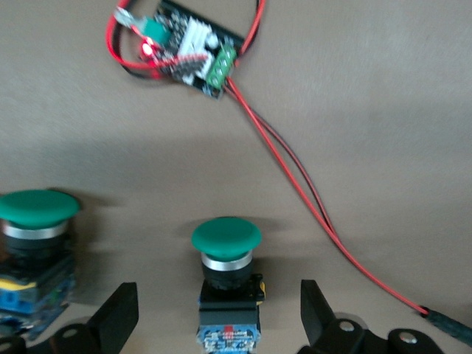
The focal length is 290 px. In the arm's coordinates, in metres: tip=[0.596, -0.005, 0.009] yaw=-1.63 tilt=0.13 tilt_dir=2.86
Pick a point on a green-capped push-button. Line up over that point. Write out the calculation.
Green-capped push-button: pixel (226, 283)
Going straight down, the gripper lands at: (220, 288)
Gap right in the picture ≈ 0.005 m
Gap up in the picture ≈ 0.007 m
Picture right, in the arm's axes = (cos(yaw), sin(yaw)) = (cos(-1.63), sin(-1.63)) = (-0.059, -0.998)
Picture up, in the arm's axes = (-sin(yaw), cos(yaw)) = (0.998, -0.059)
Move = gap right × picture right + gap up × picture up = 0.005 × (-0.059, -0.998) + 0.007 × (0.998, -0.059) = (0.007, -0.005) m
New position = tip + move = (0.596, -0.005) + (0.007, -0.005) = (0.603, -0.010) m
Length of the move = √(0.007² + (-0.005)²) = 0.009 m
Lined up already (within 0.02 m)? 0.009 < 0.02, so yes
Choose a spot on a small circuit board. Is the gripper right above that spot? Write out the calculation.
Small circuit board: pixel (184, 49)
Going straight down, the gripper lands at: (220, 288)
Gap right in the picture ≈ -0.016 m
Gap up in the picture ≈ 0.131 m
Picture right, in the arm's axes = (cos(yaw), sin(yaw)) = (cos(-1.63), sin(-1.63)) = (-0.059, -0.998)
Picture up, in the arm's axes = (-sin(yaw), cos(yaw)) = (0.998, -0.059)
Move = gap right × picture right + gap up × picture up = -0.016 × (-0.059, -0.998) + 0.131 × (0.998, -0.059) = (0.132, 0.008) m
New position = tip + move = (0.596, -0.005) + (0.132, 0.008) = (0.728, 0.003) m
Length of the move = √(0.132² + 0.008²) = 0.132 m
Lined up (within 0.02 m)? 0.132 ≥ 0.02, so no
